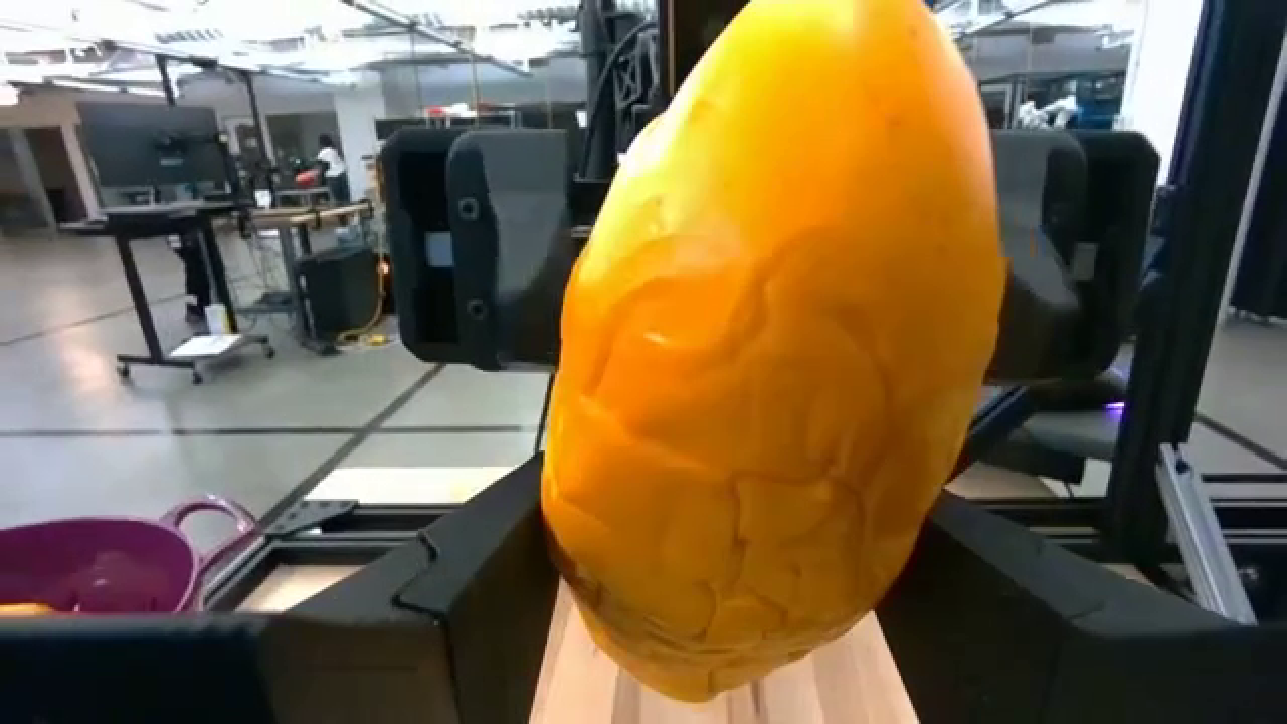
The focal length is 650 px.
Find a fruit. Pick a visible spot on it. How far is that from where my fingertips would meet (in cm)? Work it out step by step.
Where the fingertips would meet: at (709, 482), depth ≈ 11.0 cm
Fruit: at (775, 342), depth ≈ 6.3 cm
Forward = object depth - fingertip depth = 6.3 - 11.0 = -4.7 cm
Right of the fingertips ≈ 0.2 cm
Down from the fingertips ≈ -2.1 cm
Distance = √(forward² + right² + down²) = √((-4.7)² + 0.2² + (-2.1)²) = 5.2 cm
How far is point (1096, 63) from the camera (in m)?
4.074
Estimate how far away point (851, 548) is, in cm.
7.3
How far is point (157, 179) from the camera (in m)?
3.343
